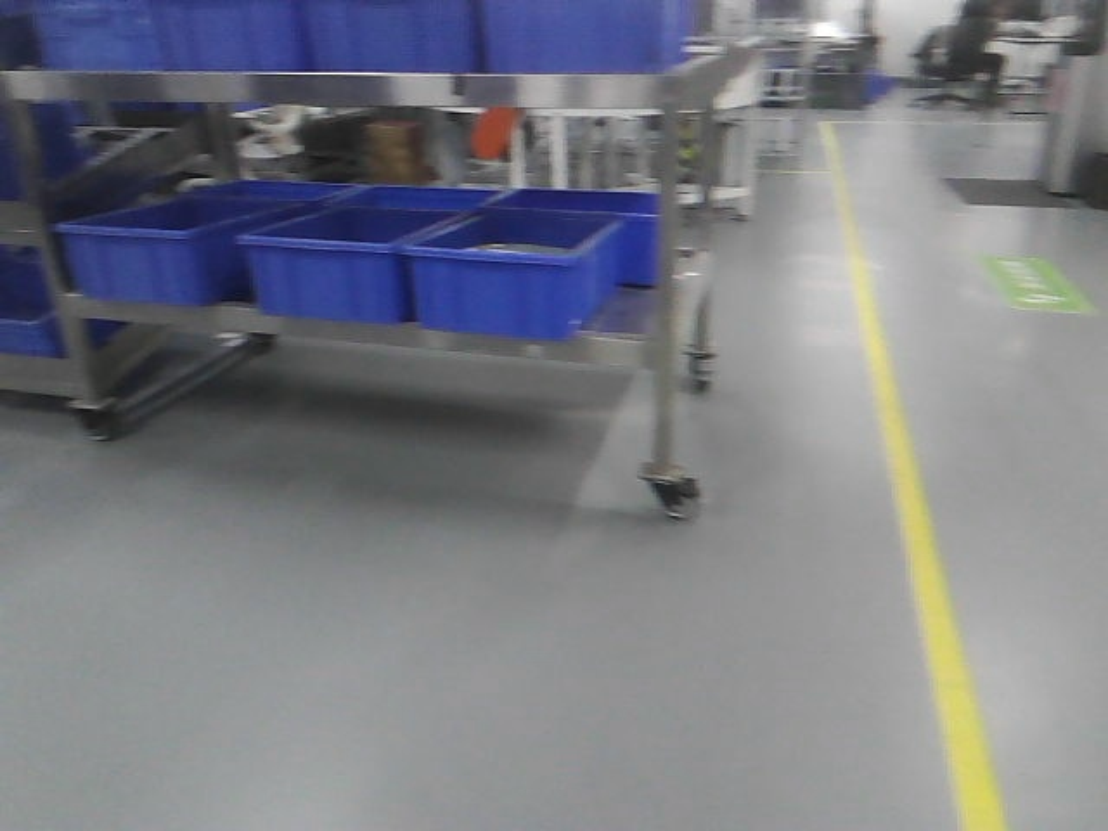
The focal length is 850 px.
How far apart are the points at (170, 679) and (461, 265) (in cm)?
88.7
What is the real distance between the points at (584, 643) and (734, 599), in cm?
30.0
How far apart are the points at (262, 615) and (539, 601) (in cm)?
50.4
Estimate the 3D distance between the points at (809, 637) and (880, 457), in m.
0.70
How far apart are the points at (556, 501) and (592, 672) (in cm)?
59.9
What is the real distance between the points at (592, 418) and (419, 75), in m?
1.02
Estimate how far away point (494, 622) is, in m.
1.51
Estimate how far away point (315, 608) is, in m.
1.54
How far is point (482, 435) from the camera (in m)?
2.17
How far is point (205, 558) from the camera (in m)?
1.71
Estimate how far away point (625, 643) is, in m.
1.44
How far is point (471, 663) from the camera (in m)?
1.41
